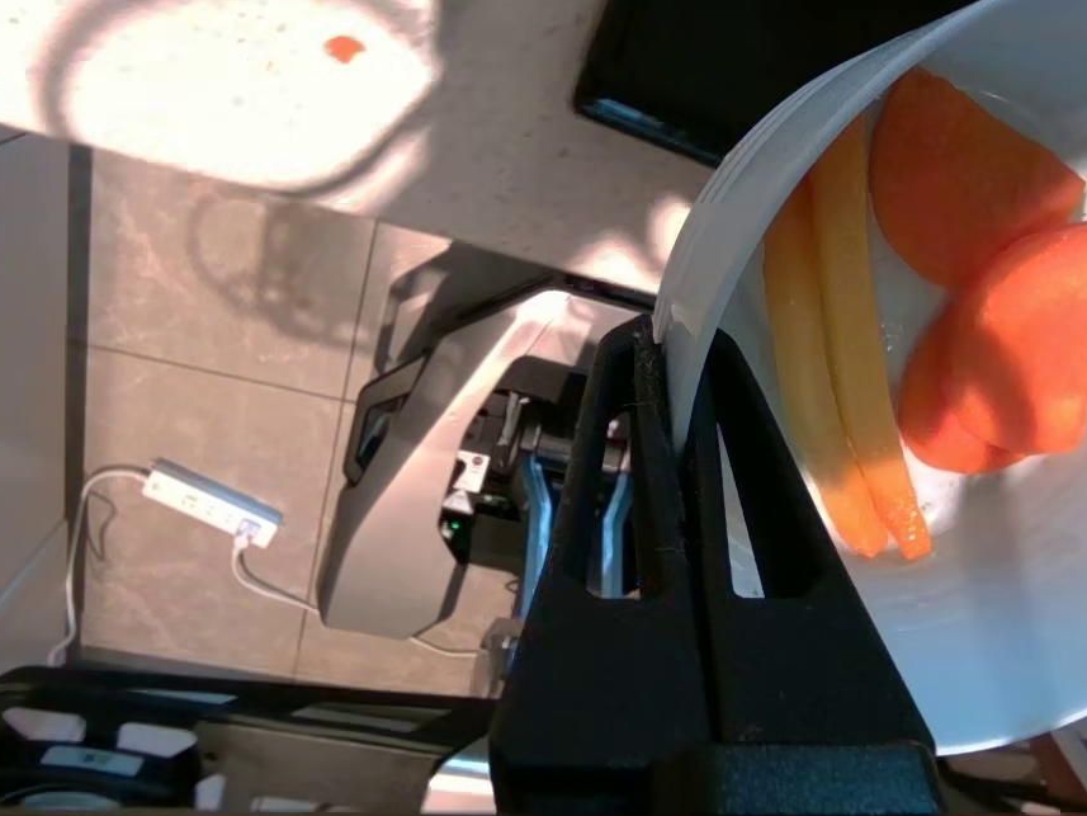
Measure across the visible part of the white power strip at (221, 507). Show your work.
Actual size: about 21.3 cm
Edge pixels: (148, 474), (276, 532)
Apparent size = sqrt((276 - 148)^2 + (532 - 474)^2) = 141 px
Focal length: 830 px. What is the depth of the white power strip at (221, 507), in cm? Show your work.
Distance from the camera = focal length * actual size / apparent size = 830 * 21.3 / 141 = 125.4 cm
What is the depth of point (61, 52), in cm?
27.1
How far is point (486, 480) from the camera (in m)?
1.098
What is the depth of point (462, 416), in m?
1.020
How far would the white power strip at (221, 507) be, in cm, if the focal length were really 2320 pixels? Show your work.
Distance from the camera = focal length * actual size / apparent size = 2320 * 21.3 / 141 = 350.5 cm
